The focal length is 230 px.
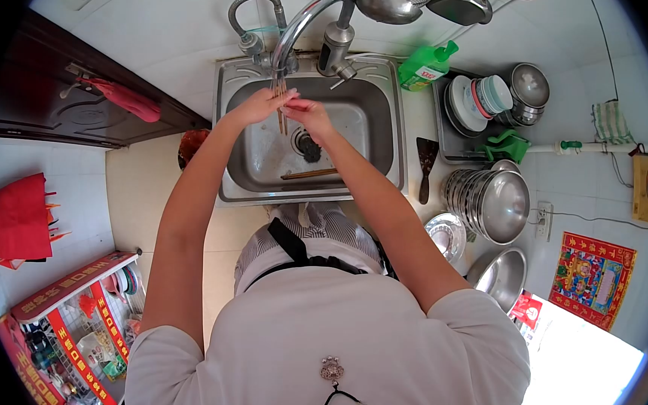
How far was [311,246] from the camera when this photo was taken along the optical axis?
0.39m

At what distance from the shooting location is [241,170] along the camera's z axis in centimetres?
70.0

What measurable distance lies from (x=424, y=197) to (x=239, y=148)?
1.979 feet

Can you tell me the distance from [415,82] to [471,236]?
1.883 ft

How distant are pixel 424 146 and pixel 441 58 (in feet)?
0.96

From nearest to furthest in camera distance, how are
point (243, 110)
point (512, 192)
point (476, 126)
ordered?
point (243, 110), point (512, 192), point (476, 126)

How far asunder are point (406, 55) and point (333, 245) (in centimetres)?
57.6

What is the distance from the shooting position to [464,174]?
1.855 feet

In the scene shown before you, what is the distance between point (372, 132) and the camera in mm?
747

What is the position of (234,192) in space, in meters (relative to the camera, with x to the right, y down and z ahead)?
(-0.233, -0.025, 0.572)

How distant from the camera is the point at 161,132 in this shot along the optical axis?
1094 millimetres

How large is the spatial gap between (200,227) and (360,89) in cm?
64.3

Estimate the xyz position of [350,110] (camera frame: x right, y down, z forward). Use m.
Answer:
(0.093, -0.320, 0.757)

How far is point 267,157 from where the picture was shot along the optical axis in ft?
2.48

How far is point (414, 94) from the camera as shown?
2.106ft

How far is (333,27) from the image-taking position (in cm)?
36.4

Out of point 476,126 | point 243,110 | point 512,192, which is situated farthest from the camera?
point 476,126

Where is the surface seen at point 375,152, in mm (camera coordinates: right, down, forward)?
(173, -168, 755)

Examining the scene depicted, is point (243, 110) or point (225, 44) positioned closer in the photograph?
point (243, 110)

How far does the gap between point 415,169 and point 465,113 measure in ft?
0.93

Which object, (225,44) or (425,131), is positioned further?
(425,131)

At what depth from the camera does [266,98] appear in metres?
0.38
